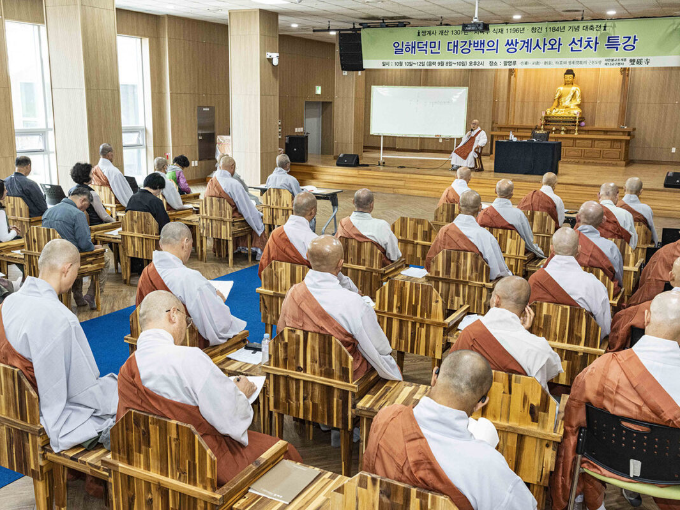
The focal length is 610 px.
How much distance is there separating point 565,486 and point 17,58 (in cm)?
1187

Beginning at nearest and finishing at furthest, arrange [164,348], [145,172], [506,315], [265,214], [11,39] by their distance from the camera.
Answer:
1. [164,348]
2. [506,315]
3. [265,214]
4. [11,39]
5. [145,172]

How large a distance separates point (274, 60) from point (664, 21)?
6990mm

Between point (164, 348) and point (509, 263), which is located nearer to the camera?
point (164, 348)

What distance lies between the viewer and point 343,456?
3104 mm

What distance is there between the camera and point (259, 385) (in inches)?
118

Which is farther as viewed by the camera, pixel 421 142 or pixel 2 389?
pixel 421 142

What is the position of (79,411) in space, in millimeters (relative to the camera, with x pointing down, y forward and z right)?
(715, 2821, -1190)

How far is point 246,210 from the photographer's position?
7.83m

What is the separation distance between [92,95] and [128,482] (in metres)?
8.02

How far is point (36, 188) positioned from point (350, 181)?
26.8 ft

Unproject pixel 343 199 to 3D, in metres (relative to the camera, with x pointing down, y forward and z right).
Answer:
(-1.16, 12.80, 0.07)

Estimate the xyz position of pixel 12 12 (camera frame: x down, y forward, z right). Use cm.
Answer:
(-423, 1078, -571)

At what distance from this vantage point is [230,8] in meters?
11.8

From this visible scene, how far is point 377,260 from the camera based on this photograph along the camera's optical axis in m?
5.40

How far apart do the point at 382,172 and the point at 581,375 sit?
11583 millimetres

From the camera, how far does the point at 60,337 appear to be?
8.95ft

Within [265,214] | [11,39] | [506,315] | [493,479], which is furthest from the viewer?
[11,39]

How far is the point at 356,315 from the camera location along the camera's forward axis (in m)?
3.16

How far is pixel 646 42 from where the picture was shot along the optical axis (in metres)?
9.97

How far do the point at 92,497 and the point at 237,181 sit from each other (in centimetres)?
508

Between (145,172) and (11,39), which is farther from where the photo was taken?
(145,172)

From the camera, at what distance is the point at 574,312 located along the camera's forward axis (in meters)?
3.52
